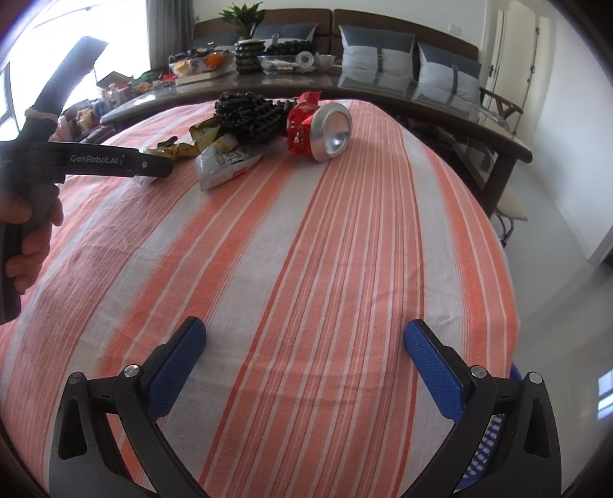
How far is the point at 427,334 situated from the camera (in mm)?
87

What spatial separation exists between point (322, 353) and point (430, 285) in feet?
0.237

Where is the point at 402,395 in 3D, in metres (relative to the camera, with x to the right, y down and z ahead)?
(0.044, 0.064, 0.085)

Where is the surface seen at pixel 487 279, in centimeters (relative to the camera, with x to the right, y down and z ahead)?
(12.3, 1.8, 12.3)

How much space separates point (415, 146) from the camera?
0.254 meters

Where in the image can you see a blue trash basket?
(486, 441)

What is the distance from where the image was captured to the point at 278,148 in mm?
237

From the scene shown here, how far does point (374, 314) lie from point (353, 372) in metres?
0.032

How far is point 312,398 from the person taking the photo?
0.088 metres

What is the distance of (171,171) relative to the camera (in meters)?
0.180

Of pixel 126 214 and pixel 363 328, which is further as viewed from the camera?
pixel 126 214

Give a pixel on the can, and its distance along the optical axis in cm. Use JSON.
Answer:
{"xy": [325, 130], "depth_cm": 19.1}

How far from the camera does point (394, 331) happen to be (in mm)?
106

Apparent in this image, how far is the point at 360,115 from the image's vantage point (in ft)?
0.999

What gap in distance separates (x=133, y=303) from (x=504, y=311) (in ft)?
0.753

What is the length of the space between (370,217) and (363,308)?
0.071 metres

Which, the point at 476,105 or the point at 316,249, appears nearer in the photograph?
the point at 316,249

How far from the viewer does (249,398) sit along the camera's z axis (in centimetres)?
8.7
